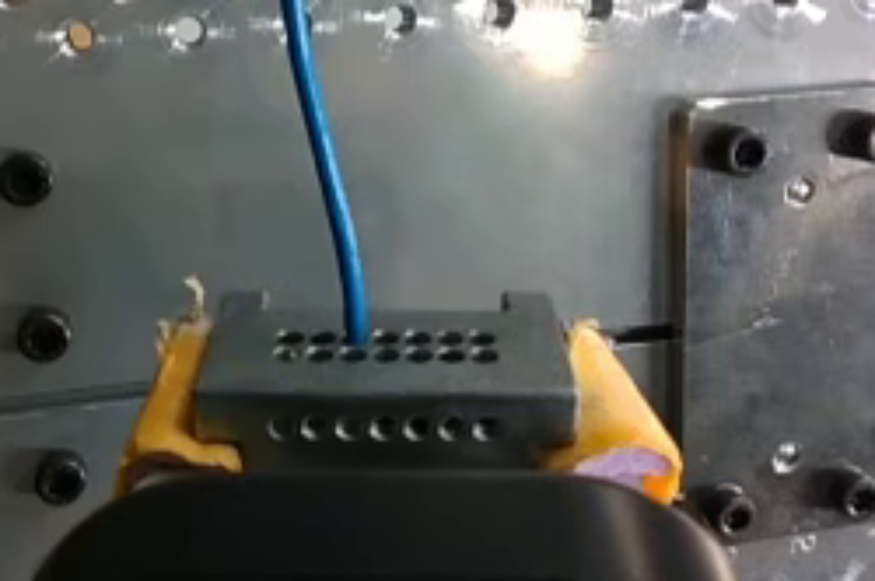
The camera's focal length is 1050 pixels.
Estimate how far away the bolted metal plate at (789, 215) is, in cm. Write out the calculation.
Physical size ≈ 9.8 cm
Edges: (791, 96), (791, 530)
Size in pixels = 530 - 96 = 434 px
Depth = focal length * physical size / size in pixels = 1050 * 9.8 / 434 = 23.7 cm
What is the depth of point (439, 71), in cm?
20.5
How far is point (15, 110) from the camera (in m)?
0.193
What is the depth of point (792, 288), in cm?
22.4
